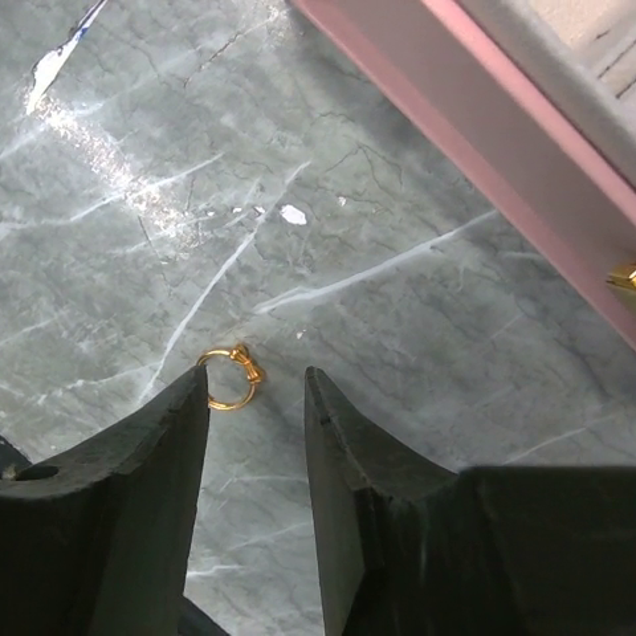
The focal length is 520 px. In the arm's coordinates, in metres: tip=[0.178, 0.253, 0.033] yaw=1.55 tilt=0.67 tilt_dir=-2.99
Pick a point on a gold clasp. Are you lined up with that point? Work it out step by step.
Gold clasp: pixel (237, 354)
Where the gripper would land if lowered straight down: (266, 355)
Offset right in the image ~ -0.008 m
Offset up in the image ~ 0.001 m
Image right, in the arm's axes = (cos(yaw), sin(yaw)) = (cos(1.55), sin(1.55)) = (0.021, 1.000)
Image up, in the arm's axes = (-sin(yaw), cos(yaw)) = (-1.000, 0.021)
Move = offset right * image right + offset up * image up = -0.008 * (0.021, 1.000) + 0.001 * (-1.000, 0.021) = (-0.001, -0.008) m
Target = tip + move = (0.178, 0.253) + (-0.001, -0.008) = (0.177, 0.245) m
Distance to move = sqrt((-0.001)**2 + (-0.008)**2) = 0.008 m
Lined up (within 0.02 m)? 0.008 < 0.02, so yes
